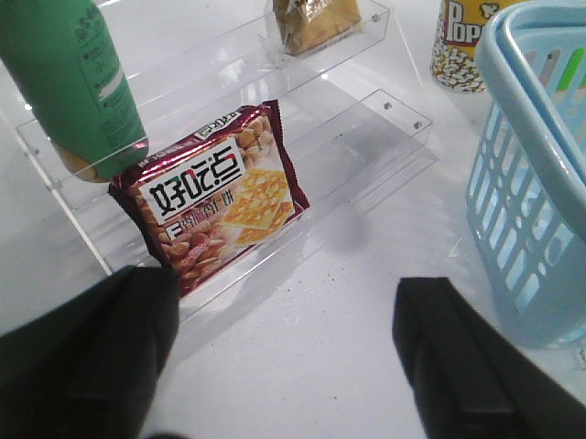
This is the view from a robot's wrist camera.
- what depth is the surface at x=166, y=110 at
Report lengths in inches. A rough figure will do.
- 21 inches.
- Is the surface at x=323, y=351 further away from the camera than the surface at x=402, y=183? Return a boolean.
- False
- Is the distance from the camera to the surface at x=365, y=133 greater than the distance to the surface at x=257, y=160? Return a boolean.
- True
